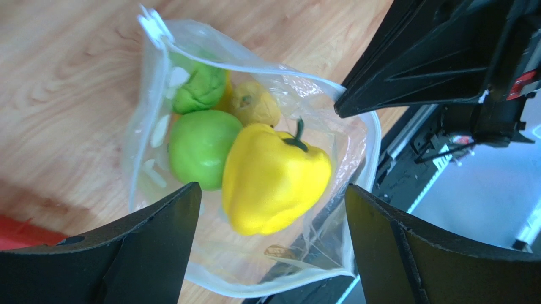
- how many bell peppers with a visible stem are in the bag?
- There is one.
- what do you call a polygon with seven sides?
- a heptagon
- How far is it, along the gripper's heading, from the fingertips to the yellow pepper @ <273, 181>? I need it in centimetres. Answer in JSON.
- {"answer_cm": 2.2}
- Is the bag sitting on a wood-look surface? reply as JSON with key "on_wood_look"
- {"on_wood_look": true}
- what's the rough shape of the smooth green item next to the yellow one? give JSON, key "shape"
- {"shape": "round"}
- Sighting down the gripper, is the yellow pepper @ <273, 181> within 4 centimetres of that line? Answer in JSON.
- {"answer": true}
